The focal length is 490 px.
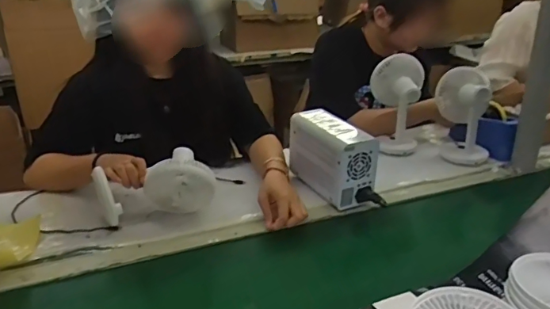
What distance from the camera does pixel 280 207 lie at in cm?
91.6

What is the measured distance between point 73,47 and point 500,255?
1532mm

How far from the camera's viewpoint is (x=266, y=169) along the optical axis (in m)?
1.01

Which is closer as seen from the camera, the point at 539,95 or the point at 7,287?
the point at 7,287

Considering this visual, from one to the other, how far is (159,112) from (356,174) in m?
0.50

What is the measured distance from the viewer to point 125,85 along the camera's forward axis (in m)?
1.14

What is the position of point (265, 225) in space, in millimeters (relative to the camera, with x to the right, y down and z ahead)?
(-17, 135, 923)

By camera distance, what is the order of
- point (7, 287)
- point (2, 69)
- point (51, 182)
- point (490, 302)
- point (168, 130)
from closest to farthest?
point (490, 302)
point (7, 287)
point (51, 182)
point (168, 130)
point (2, 69)

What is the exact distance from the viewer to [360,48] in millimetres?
1432

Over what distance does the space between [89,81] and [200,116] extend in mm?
270

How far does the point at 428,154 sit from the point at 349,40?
1.396 ft

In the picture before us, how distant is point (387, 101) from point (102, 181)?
0.74m

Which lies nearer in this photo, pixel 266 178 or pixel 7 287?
pixel 7 287

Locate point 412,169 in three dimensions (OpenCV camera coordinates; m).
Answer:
(0.355, 0.040, 1.253)

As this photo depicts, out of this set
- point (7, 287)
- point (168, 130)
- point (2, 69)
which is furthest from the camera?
point (2, 69)

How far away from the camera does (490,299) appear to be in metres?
0.57

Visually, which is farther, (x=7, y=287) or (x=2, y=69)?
(x=2, y=69)

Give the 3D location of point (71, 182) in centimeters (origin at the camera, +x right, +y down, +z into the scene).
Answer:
(-44.3, 6.1, 105.9)

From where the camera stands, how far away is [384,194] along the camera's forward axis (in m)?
1.09

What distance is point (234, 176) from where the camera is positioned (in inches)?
46.17

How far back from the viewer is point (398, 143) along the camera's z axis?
1284 millimetres

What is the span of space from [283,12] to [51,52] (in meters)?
1.27

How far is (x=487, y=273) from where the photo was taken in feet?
2.51
